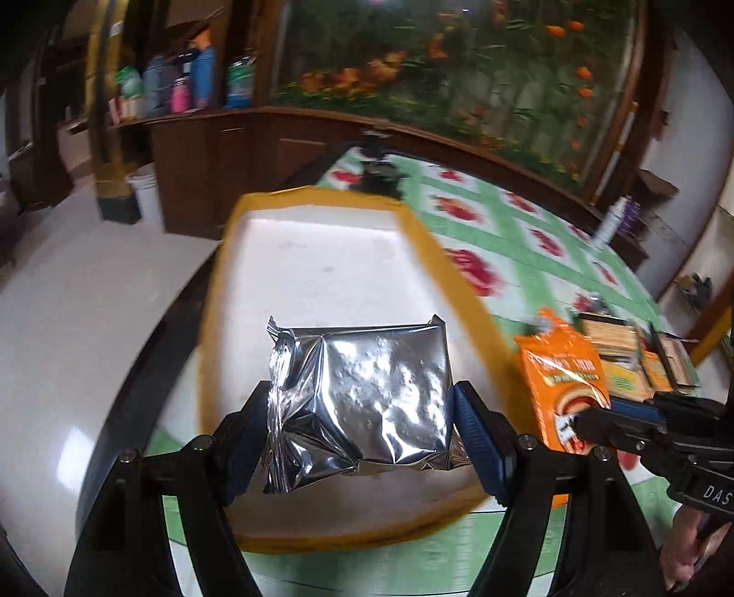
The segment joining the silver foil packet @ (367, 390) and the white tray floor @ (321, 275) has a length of 16.5 cm.
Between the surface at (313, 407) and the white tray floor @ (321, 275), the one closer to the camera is the surface at (313, 407).
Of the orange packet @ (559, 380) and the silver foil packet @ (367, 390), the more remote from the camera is the orange packet.
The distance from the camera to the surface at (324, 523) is 11.8 cm.
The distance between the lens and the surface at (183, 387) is 15.2 cm.
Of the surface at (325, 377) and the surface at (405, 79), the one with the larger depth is the surface at (405, 79).
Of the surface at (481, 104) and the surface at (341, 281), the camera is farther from the surface at (481, 104).
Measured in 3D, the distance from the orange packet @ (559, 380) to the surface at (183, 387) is 25.4 cm.
